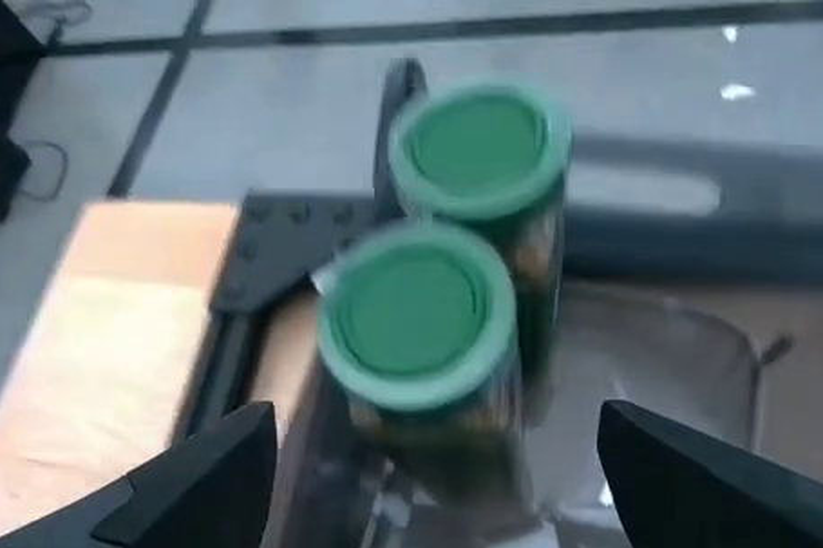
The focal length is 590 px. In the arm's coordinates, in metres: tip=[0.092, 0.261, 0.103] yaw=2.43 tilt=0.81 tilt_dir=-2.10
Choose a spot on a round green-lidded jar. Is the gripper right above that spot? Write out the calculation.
Round green-lidded jar: pixel (416, 308)
Where the gripper would land: (468, 520)
Offset right in the image ≈ -0.003 m
Offset up in the image ≈ 0.029 m
Image right, in the arm's axes = (cos(yaw), sin(yaw)) = (cos(2.43), sin(2.43)) = (-0.757, 0.653)
Image up, in the arm's axes = (-sin(yaw), cos(yaw)) = (-0.653, -0.757)
Move = offset right · image right + offset up · image up = -0.003 · (-0.757, 0.653) + 0.029 · (-0.653, -0.757) = (-0.017, -0.024) m
New position = tip + move = (0.092, 0.261) + (-0.017, -0.024) = (0.075, 0.237) m
Length of the move = √((-0.017)² + (-0.024)²) = 0.029 m
Lined up (within 0.02 m)? 0.029 ≥ 0.02, so no
